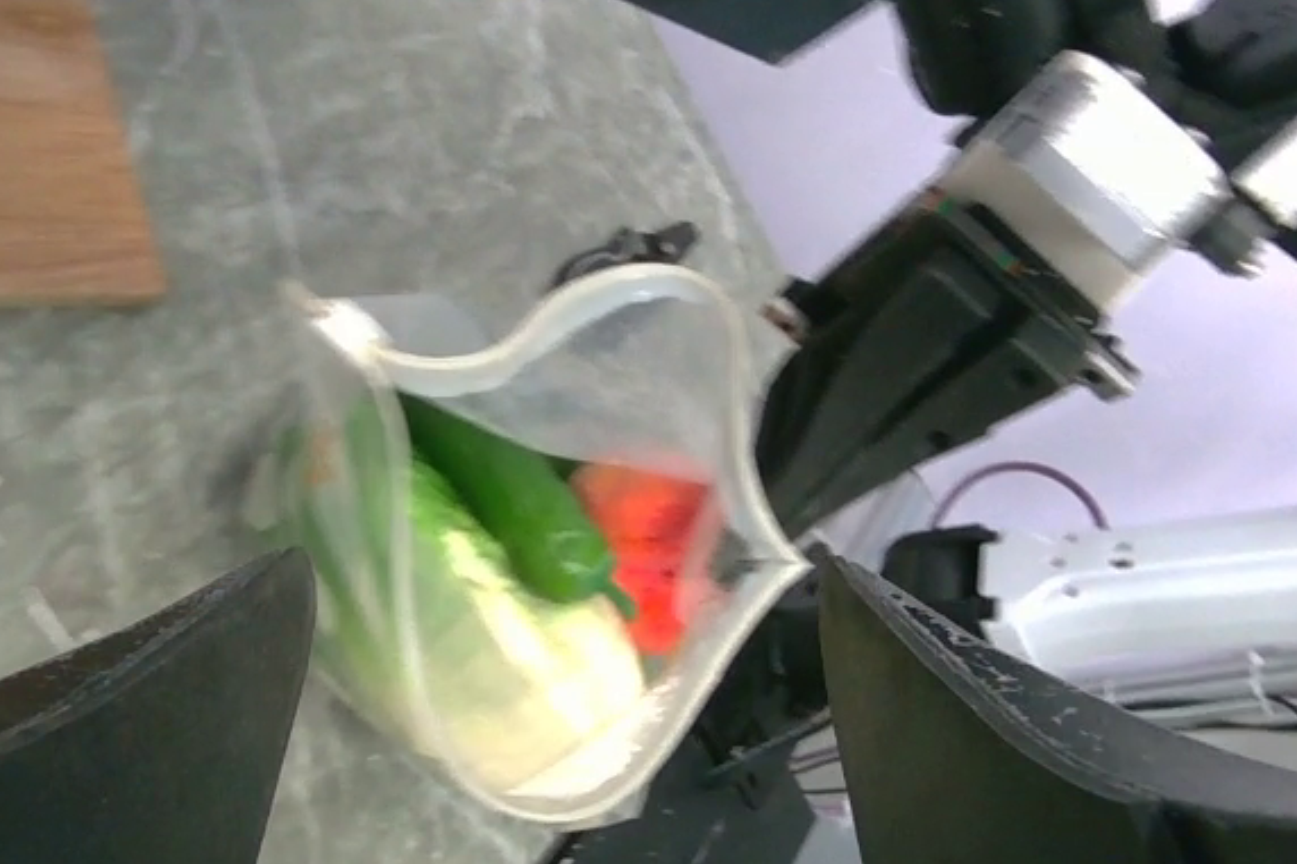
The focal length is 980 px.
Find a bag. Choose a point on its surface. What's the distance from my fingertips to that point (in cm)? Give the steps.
Where the fingertips would meet: at (565, 577), depth ~ 14.9 cm
Bag: at (545, 602), depth ~ 32.8 cm
Ahead = object depth - fingertip depth = 32.8 - 14.9 = 17.9 cm
Right of the fingertips ~ -1.4 cm
Down from the fingertips ~ 2.9 cm
Distance = sqrt(ahead**2 + right**2 + down**2) = sqrt(17.9**2 + (-1.4)**2 + 2.9**2) = 18.2 cm
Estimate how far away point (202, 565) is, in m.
0.372
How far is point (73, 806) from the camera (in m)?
0.082
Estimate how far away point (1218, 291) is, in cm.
65.2
